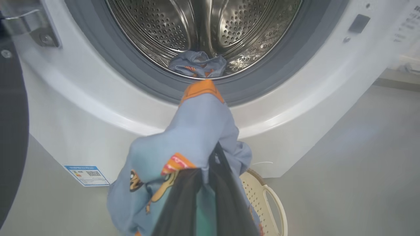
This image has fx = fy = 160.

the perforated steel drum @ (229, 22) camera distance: 18.8 inches
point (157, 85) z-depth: 9.2 inches
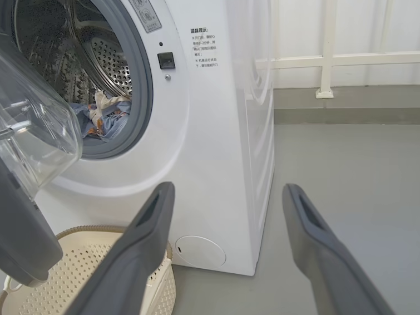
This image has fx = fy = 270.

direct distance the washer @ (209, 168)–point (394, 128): 32.6 inches
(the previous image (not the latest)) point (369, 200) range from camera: 18.9 inches
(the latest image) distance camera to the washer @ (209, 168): 16.2 inches
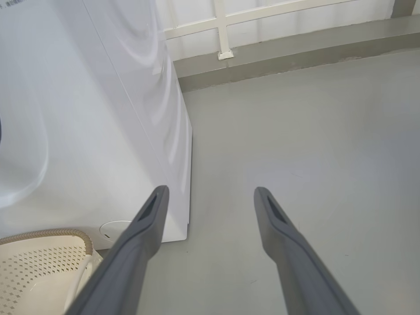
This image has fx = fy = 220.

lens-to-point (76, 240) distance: 14.6 inches
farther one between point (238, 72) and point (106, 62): point (238, 72)
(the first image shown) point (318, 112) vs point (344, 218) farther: point (344, 218)
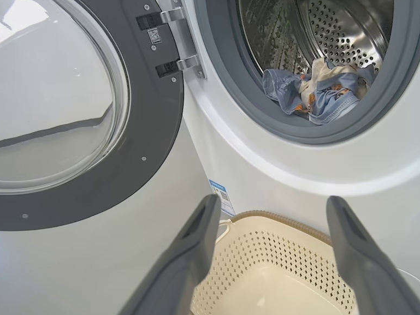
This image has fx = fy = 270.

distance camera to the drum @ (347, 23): 20.6 inches
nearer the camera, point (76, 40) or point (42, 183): point (76, 40)
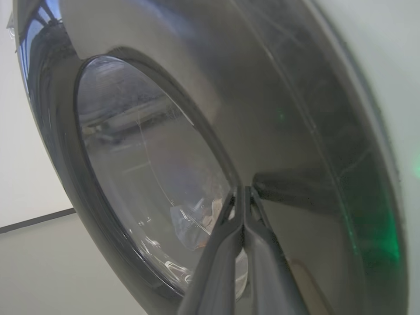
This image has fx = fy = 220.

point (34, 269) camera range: 36.5 inches
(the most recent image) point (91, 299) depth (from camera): 28.6 inches
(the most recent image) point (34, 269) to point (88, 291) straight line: 13.5 inches
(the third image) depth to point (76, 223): 14.5 inches
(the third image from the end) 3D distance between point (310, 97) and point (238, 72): 11.8 inches
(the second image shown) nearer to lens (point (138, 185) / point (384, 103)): point (138, 185)
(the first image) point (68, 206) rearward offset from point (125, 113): 4.5 inches
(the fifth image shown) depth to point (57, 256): 38.6 inches
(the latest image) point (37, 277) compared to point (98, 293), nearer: point (98, 293)
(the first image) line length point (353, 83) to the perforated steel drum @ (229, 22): 14.3 inches
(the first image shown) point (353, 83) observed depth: 10.1 inches
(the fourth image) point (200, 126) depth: 21.6 inches
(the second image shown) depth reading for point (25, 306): 19.6 inches
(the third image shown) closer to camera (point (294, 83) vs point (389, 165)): point (389, 165)
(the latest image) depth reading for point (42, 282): 34.0 inches
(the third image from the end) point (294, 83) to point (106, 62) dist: 29.2 inches
